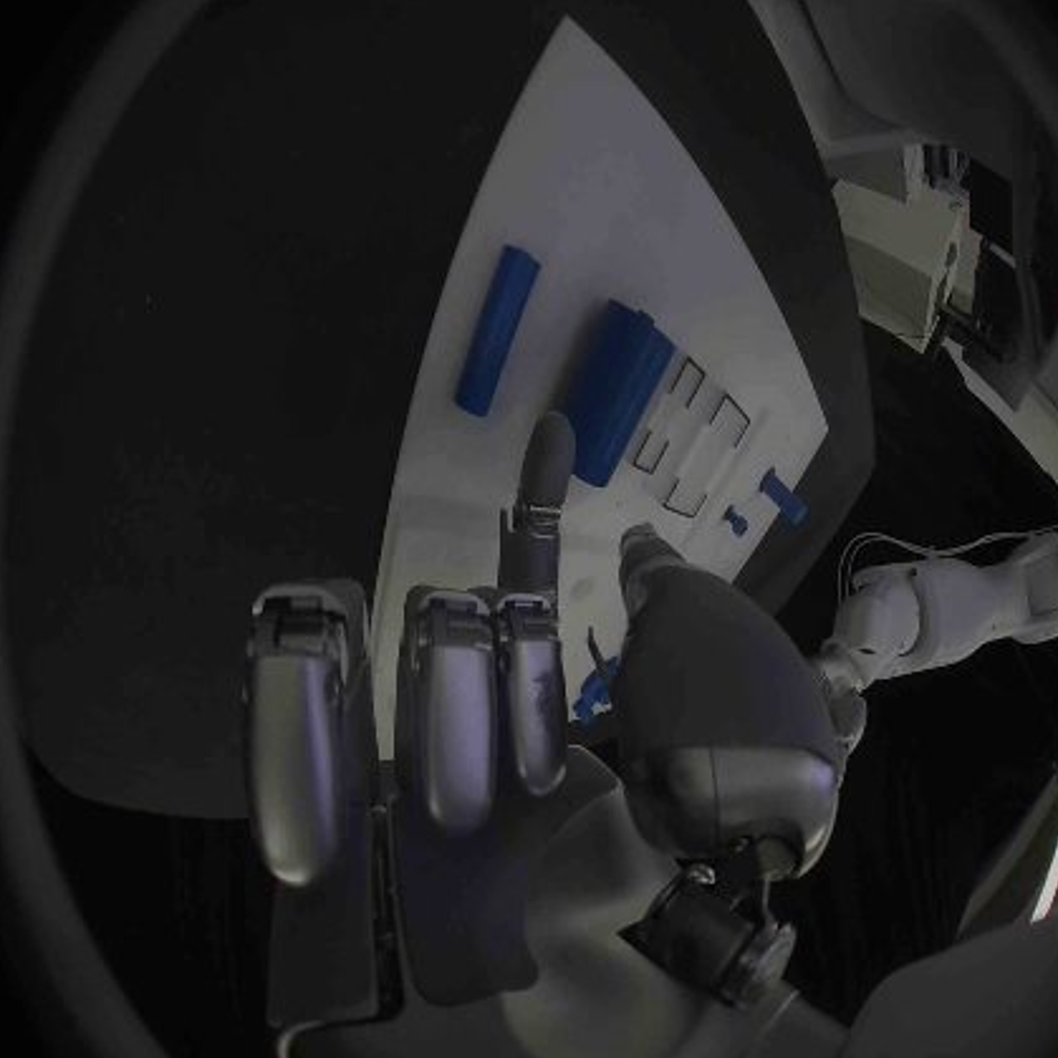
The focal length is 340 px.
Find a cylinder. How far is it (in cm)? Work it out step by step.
Location: (609, 387)
Opposite edges: (571, 376), (643, 413)
Size in the image = sqrt((643 - 571)^2 + (413 - 376)^2) = 81 px
True size: about 3.3 cm
Depth = focal length * true size / size in the image = 340 * 3.3 / 81 = 13.9 cm
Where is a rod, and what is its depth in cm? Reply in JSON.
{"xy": [496, 329], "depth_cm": 10.7}
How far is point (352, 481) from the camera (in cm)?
13.2
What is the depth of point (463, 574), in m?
0.168
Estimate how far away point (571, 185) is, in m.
0.101
